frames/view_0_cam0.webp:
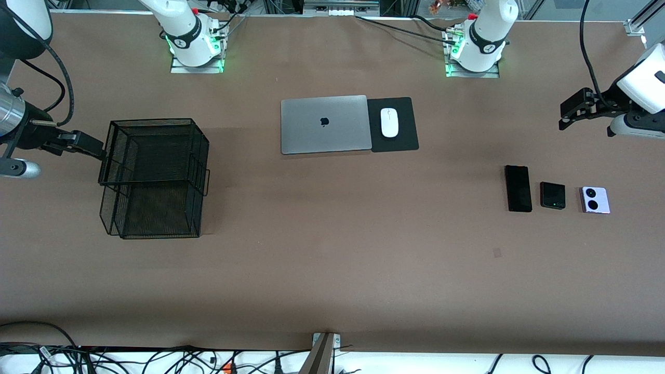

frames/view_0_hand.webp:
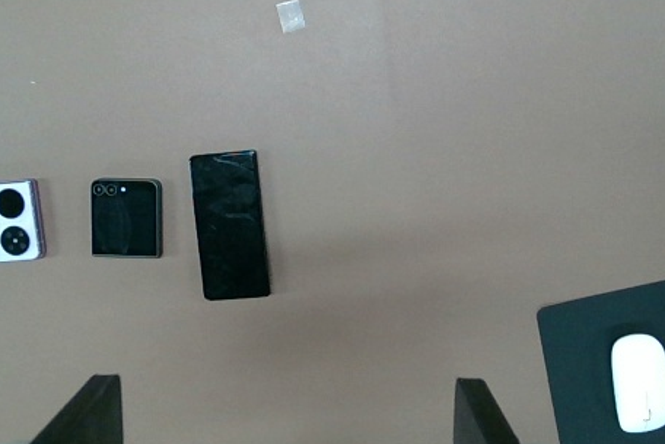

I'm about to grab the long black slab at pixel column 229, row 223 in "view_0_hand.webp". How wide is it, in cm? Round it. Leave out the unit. 7
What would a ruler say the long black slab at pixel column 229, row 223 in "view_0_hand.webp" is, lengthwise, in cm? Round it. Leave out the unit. 16
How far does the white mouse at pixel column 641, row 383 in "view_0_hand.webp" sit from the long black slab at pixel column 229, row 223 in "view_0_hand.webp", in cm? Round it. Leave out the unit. 48
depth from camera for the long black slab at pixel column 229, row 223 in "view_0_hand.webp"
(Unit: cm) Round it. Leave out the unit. 60
